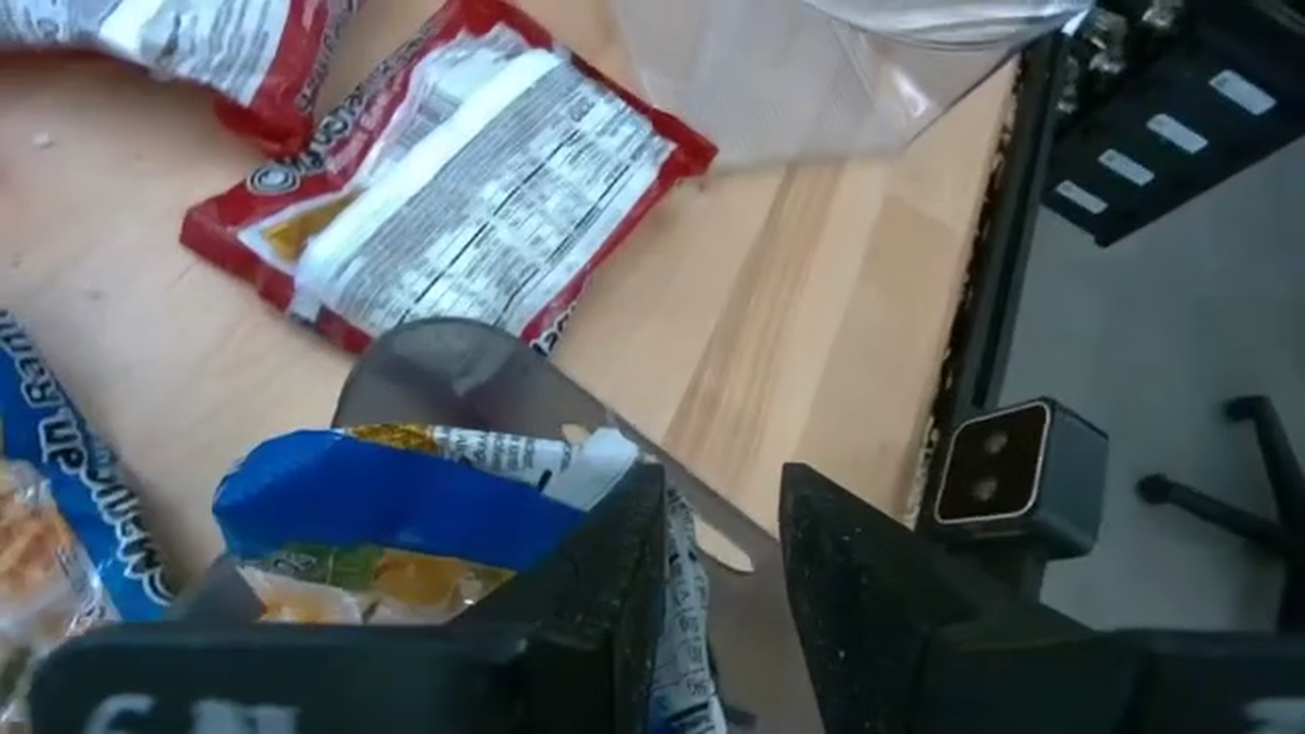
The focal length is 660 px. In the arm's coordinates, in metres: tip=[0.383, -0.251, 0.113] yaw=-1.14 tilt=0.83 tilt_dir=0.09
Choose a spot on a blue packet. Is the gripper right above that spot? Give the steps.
Blue packet: at (390, 510)
Going straight down, the gripper lands at: (568, 574)
Gap right in the picture ≈ -0.051 m
Gap up in the picture ≈ -0.007 m, ignoring height (the point only appears above the landing spot because of the viewpoint)
Picture right, in the arm's axes = (cos(yaw), sin(yaw)) = (cos(-1.14), sin(-1.14)) = (0.418, -0.909)
Picture up, in the arm's axes = (-sin(yaw), cos(yaw)) = (0.909, 0.418)
Move = gap right × picture right + gap up × picture up = -0.051 × (0.418, -0.909) + (-0.007) × (0.909, 0.418) = (-0.028, 0.043) m
Target = tip + move = (0.383, -0.251) + (-0.028, 0.043) = (0.355, -0.208) m
Length of the move = √((-0.028)² + 0.043²) = 0.051 m
Lined up (within 0.02 m)? 0.051 ≥ 0.02, so no
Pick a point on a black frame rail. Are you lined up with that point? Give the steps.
Black frame rail: at (998, 304)
Going straight down, the gripper lands at: (568, 574)
Gap right in the picture ≈ 0.190 m
Gap up in the picture ≈ 0.124 m
Picture right, in the arm's axes = (cos(yaw), sin(yaw)) = (cos(-1.14), sin(-1.14)) = (0.418, -0.909)
Picture up, in the arm's axes = (-sin(yaw), cos(yaw)) = (0.909, 0.418)
Move = gap right × picture right + gap up × picture up = 0.190 × (0.418, -0.909) + 0.124 × (0.909, 0.418) = (0.192, -0.121) m
Target = tip + move = (0.383, -0.251) + (0.192, -0.121) = (0.575, -0.372) m
Length of the move = √(0.192² + (-0.121)²) = 0.227 m
Lined up (within 0.02 m)? 0.227 ≥ 0.02, so no
